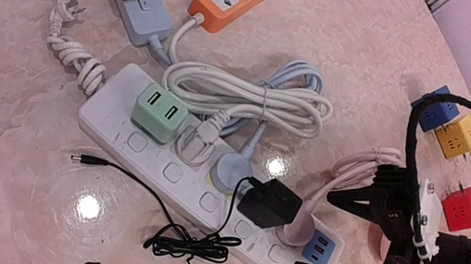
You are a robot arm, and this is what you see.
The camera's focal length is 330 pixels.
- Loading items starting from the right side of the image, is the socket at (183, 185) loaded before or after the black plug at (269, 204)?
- After
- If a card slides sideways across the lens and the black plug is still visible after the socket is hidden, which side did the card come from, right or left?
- Left
